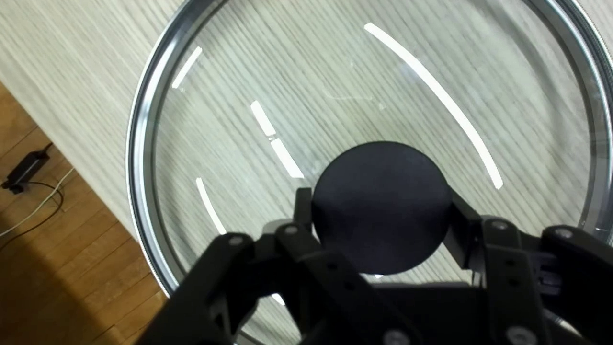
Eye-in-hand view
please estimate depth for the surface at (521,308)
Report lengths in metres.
0.076m.
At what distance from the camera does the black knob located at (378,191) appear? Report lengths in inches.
5.7in.
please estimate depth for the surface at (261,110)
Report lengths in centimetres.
22.1cm.
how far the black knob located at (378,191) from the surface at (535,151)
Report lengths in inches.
5.2in.
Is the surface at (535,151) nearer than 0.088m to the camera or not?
No.
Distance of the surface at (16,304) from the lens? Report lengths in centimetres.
107.7cm.
